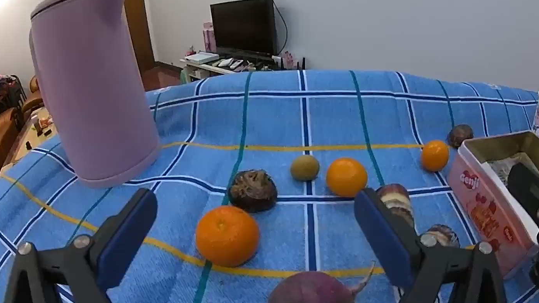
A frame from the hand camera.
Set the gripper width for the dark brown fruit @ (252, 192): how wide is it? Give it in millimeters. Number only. 44
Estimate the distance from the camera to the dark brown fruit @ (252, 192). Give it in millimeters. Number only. 200
